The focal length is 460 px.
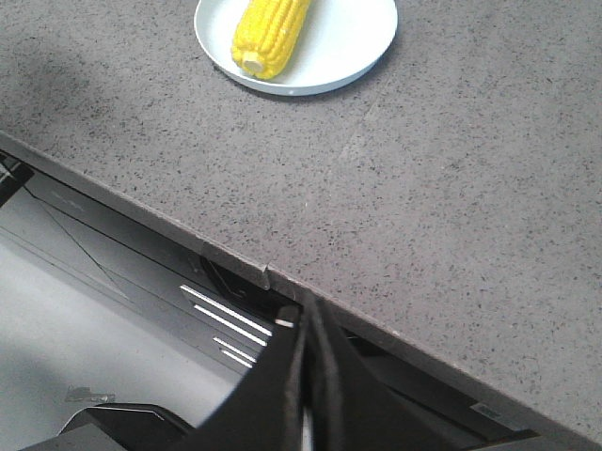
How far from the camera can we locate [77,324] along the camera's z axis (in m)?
1.227

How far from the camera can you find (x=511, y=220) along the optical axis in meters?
0.338

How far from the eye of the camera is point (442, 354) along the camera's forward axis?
0.290 metres

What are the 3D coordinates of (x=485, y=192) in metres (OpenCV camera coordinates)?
(0.141, -0.017, 0.350)

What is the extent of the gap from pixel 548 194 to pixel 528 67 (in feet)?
0.446

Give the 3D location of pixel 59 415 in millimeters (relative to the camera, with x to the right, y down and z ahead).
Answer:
(-571, 483, 1120)

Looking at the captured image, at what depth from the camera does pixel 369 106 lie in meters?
0.396

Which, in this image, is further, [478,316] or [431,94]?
[431,94]

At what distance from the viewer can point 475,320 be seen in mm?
301

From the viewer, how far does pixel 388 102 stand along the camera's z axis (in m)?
0.397

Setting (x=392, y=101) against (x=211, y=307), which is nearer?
(x=392, y=101)

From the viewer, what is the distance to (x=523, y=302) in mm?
307

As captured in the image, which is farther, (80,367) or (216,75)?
(80,367)

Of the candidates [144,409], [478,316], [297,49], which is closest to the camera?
[478,316]

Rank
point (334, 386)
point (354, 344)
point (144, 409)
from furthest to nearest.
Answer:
point (144, 409)
point (354, 344)
point (334, 386)

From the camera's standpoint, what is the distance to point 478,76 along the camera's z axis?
16.20 inches

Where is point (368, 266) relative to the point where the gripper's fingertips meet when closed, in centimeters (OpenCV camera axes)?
(4.6, 0.4, 20.4)

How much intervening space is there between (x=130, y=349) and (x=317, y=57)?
1.016m

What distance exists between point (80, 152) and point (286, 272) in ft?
0.641

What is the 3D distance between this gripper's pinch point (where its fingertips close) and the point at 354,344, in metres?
0.262

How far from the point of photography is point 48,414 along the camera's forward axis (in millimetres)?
1120

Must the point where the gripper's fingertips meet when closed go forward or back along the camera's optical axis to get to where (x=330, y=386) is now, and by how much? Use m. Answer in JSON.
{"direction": "back", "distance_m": 0.039}

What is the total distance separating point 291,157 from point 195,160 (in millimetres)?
76

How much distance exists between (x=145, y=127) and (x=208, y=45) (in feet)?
0.317

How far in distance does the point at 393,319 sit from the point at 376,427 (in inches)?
9.63

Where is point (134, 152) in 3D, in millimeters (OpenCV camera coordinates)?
(-131, -50, 372)

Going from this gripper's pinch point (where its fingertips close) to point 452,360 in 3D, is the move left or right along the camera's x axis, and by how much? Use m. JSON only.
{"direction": "right", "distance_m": 0.093}
